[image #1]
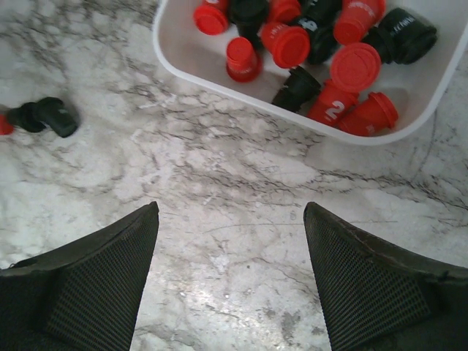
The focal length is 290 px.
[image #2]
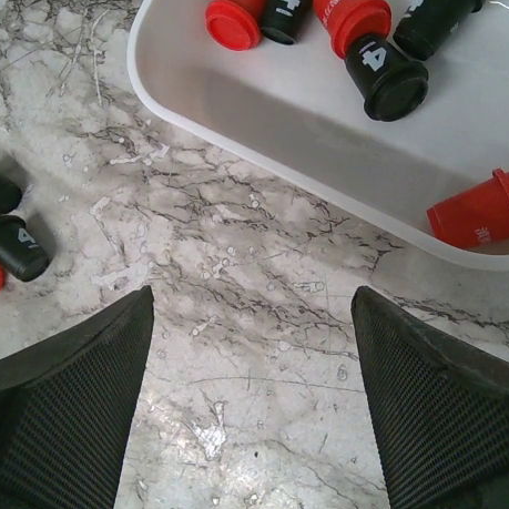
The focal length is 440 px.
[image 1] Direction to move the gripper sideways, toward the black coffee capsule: right.
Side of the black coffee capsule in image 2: right.
